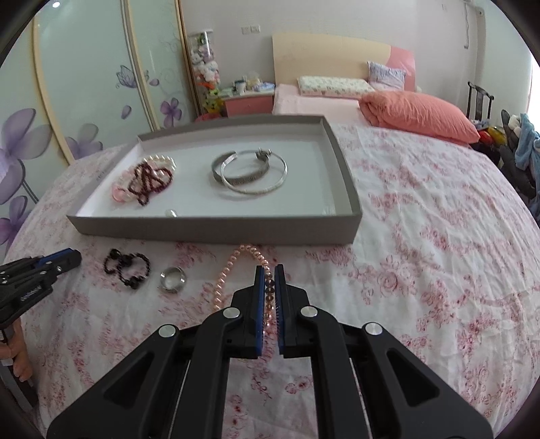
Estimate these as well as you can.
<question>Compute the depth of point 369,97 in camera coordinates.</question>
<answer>1.05 m from the camera.</answer>
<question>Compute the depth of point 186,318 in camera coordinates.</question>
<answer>0.13 m from the camera.</answer>
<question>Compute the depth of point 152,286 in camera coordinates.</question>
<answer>0.14 m from the camera.</answer>
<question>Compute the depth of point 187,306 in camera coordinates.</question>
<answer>0.13 m from the camera.</answer>
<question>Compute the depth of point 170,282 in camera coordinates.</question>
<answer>0.15 m from the camera.</answer>
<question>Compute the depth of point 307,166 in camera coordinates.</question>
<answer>0.24 m from the camera.</answer>
